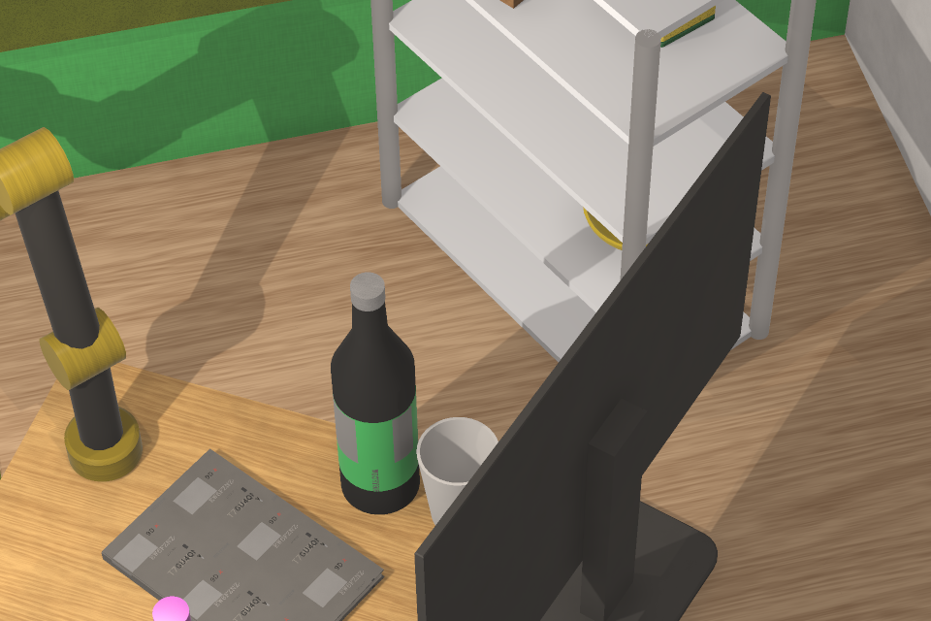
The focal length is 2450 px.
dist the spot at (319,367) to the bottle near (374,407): 26 cm
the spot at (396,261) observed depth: 253 cm
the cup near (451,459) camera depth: 231 cm
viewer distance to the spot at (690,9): 200 cm
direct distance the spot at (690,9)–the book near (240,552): 68 cm
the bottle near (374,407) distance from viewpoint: 220 cm
